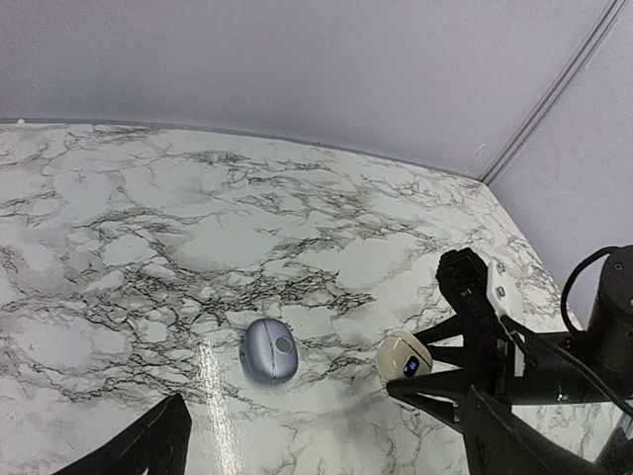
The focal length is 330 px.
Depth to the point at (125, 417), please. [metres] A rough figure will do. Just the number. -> 0.21
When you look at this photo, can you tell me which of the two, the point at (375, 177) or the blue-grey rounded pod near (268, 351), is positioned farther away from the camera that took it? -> point at (375, 177)
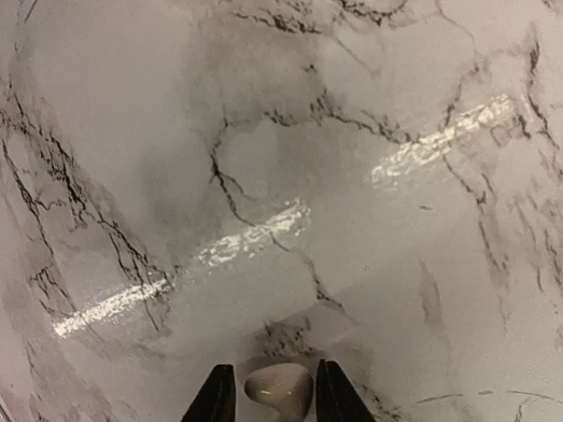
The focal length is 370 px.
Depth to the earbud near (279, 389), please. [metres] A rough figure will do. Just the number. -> 0.09
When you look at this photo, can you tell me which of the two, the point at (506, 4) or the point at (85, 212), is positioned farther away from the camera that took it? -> point at (85, 212)
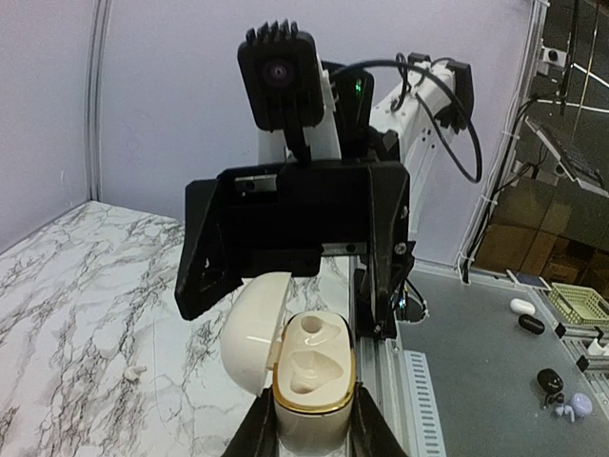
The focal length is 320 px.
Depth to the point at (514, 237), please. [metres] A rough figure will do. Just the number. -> 2.42
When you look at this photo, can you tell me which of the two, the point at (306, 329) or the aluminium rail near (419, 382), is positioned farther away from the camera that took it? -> aluminium rail near (419, 382)
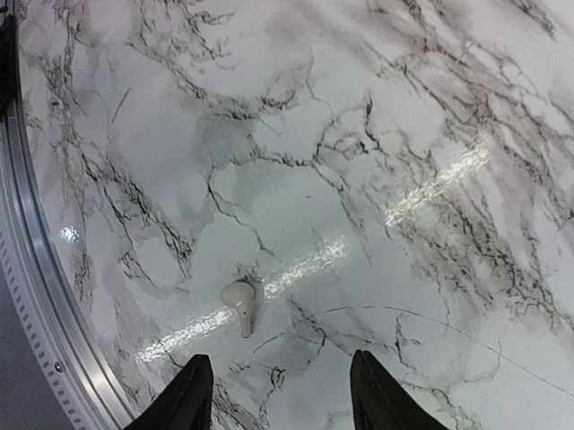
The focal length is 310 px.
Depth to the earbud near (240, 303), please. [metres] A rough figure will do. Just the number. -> 0.16
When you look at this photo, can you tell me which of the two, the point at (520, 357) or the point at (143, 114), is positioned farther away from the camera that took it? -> point at (143, 114)
